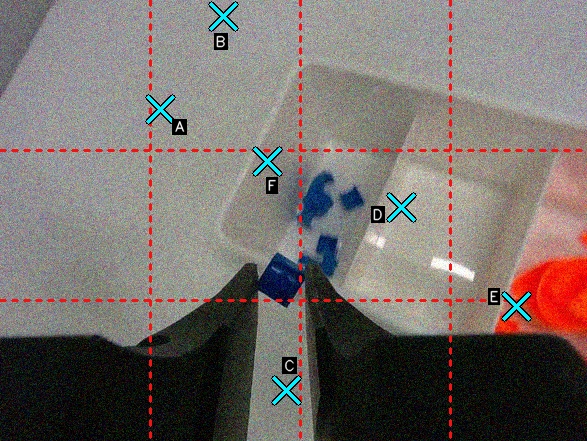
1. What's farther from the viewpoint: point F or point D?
point D
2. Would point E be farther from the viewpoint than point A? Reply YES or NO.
NO.
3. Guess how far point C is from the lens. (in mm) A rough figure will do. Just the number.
287
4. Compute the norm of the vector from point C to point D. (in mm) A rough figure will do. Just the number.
173
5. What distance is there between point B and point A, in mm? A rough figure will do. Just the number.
130
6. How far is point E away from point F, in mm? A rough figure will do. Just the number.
205
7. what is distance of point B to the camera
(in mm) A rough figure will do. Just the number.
410
